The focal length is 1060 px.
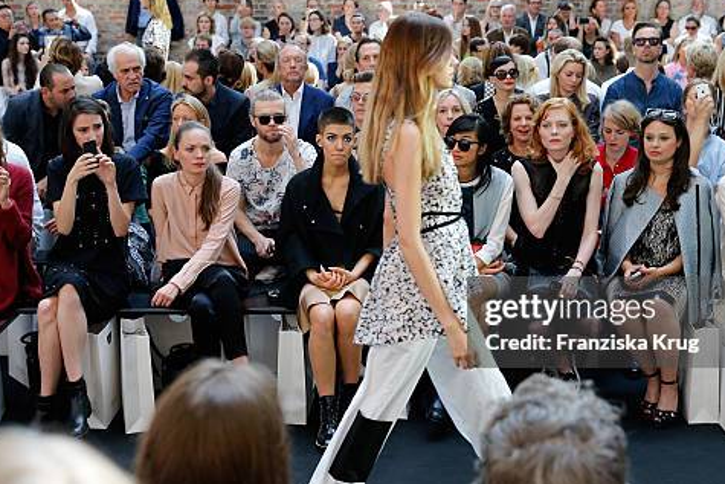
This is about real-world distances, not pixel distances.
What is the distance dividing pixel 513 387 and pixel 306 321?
1.18m

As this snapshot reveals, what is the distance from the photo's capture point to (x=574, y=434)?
75.6 inches

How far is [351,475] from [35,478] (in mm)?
2458

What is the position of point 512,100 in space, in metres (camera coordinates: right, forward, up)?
(0.85, 5.98, 0.80)

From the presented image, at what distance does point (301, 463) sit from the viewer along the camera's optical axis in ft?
15.9

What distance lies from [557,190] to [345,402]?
60.2 inches

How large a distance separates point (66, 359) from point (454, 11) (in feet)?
31.5

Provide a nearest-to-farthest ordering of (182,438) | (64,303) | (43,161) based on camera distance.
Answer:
(182,438) → (64,303) → (43,161)

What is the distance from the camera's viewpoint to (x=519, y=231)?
5516 millimetres

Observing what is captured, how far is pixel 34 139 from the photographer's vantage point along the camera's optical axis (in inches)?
264

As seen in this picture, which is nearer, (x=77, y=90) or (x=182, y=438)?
(x=182, y=438)

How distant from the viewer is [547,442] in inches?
75.3

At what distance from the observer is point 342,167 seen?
211 inches

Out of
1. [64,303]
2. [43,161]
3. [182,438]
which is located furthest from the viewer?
[43,161]

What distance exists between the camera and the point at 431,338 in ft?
12.1

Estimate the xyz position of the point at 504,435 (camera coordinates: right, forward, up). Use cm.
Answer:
(26, 196, -36)

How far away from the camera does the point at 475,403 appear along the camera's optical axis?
3755 mm

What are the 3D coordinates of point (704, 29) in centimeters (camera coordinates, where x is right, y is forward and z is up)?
(451, 1386, 280)

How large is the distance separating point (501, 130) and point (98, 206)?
2.49 metres

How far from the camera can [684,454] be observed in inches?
190

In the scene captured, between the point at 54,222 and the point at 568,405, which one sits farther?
the point at 54,222

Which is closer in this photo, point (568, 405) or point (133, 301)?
point (568, 405)

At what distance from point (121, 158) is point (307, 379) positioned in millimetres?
1473
